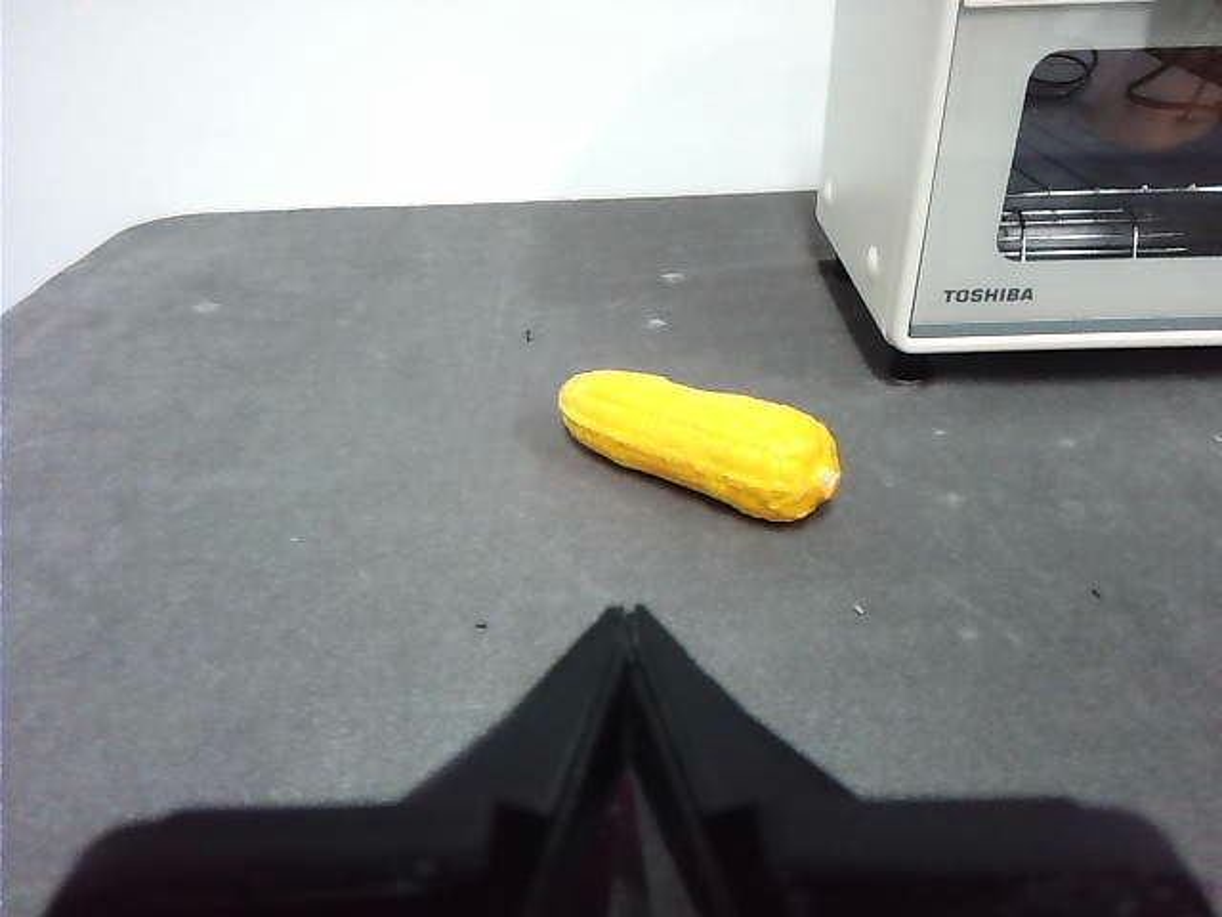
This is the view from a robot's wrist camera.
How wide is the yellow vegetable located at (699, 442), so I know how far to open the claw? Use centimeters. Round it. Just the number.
4
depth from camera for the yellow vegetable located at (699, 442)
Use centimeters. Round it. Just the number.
34
